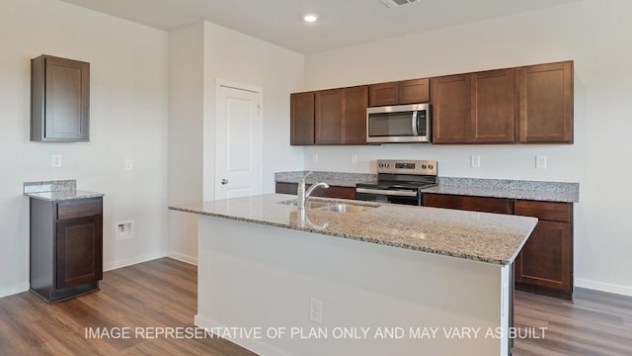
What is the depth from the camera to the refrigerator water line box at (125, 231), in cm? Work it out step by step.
Opposite edges: (124, 221), (124, 239)
Physical size across the line of sight ≈ 19.4 cm
Apparent size = 239 - 221 = 18 px
Focal length ≈ 390 px
Distance = focal length * physical size / apparent size = 390 * 19.4 / 18 = 420.3 cm
